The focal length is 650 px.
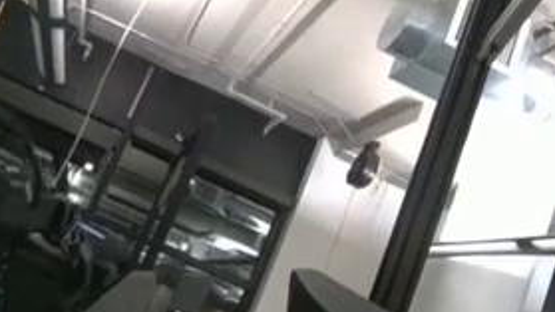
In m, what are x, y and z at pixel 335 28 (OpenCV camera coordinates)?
(0.324, -0.753, 3.985)

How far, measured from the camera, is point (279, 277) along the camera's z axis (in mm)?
4952

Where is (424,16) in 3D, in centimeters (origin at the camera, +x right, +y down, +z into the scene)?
(66.3, -64.1, 316.8)

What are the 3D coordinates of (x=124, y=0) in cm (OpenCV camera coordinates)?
(-108.6, -109.4, 448.9)

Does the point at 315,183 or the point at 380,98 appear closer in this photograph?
the point at 380,98

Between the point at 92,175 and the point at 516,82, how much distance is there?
3008mm

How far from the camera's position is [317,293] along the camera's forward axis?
0.096 meters

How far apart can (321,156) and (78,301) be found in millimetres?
4653

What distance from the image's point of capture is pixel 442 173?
2.544 feet

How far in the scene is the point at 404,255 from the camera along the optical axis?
74.4 cm

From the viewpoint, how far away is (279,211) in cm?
530.2

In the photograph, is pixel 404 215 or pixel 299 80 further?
pixel 299 80

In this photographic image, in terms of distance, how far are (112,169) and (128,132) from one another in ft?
1.068

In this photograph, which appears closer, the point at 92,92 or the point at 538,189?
the point at 538,189

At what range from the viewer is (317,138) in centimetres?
532.6

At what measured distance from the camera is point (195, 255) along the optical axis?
5086mm

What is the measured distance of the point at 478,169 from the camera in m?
3.944

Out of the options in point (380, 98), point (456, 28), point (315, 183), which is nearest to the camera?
point (456, 28)

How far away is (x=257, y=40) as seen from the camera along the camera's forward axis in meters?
4.405

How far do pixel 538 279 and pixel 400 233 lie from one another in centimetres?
426.8

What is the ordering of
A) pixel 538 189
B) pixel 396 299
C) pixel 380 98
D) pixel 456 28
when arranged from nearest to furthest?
pixel 396 299, pixel 456 28, pixel 538 189, pixel 380 98

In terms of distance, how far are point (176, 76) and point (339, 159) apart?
146.7 cm

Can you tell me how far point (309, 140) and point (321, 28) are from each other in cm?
156.2
